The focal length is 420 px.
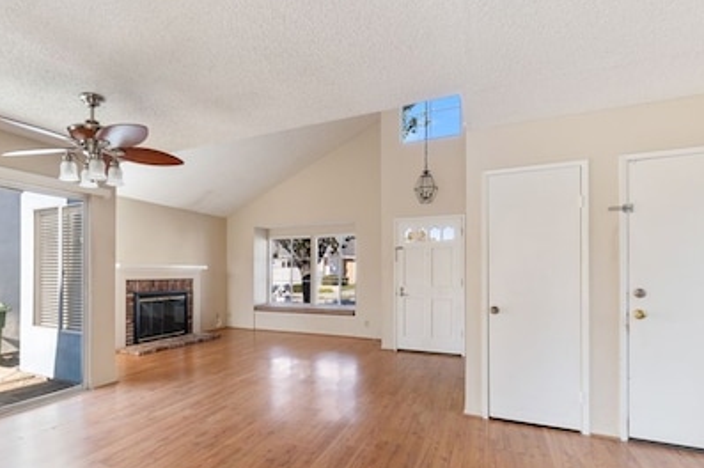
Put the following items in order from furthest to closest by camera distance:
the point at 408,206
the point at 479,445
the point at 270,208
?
1. the point at 270,208
2. the point at 408,206
3. the point at 479,445

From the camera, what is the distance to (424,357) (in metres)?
6.33

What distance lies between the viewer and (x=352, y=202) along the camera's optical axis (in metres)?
7.93

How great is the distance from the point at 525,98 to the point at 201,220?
20.5 feet

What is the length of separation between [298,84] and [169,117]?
1165 mm

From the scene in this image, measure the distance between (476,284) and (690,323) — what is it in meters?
1.35

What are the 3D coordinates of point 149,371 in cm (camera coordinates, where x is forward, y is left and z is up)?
(475, 254, -172)

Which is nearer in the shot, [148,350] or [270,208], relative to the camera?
[148,350]

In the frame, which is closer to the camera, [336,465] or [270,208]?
[336,465]

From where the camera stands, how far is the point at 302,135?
7048 mm

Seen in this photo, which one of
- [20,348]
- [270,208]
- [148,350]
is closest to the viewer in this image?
[20,348]

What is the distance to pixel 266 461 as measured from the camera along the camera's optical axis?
257 centimetres

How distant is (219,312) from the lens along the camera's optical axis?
8320 mm

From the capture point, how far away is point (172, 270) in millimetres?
7096

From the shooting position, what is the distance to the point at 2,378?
139 inches

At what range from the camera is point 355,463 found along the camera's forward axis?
267 cm

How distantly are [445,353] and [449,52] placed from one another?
4.94 metres

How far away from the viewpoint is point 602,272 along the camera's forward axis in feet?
11.7

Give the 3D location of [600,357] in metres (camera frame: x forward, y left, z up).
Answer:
(3.52, -1.78, -0.95)

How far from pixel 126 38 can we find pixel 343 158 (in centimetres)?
608

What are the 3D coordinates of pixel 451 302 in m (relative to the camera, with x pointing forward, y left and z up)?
(6.66, -1.38, -1.06)

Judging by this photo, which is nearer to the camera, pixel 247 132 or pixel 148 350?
pixel 247 132

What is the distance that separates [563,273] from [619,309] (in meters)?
0.43
